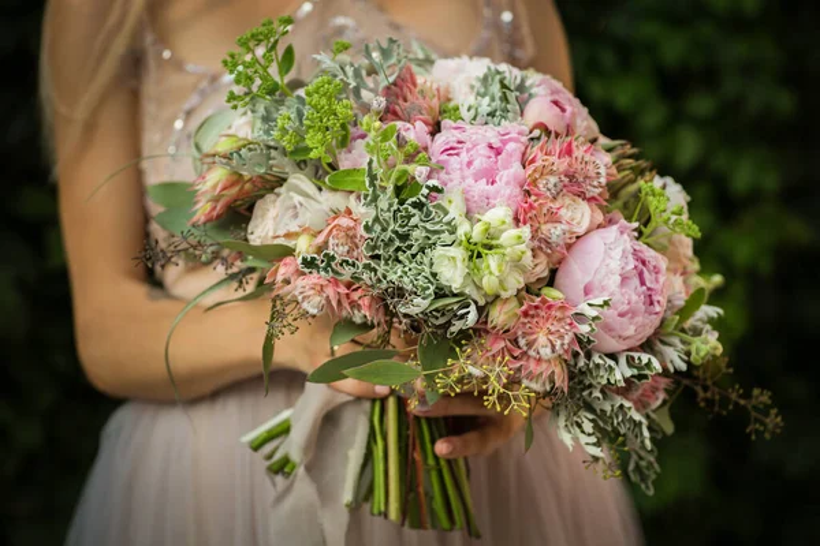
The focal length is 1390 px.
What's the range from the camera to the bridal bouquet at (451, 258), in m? It's 0.921 metres away.
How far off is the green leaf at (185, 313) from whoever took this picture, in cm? The camera is 110.2 centimetres from the green leaf at (185, 313).
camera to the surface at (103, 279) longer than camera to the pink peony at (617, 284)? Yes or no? yes
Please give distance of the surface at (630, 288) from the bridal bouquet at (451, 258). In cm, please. It's about 12.7 centimetres.
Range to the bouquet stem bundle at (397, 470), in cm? The camera is 104.6 centimetres from the bouquet stem bundle at (397, 470).
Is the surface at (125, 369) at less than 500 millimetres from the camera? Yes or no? no
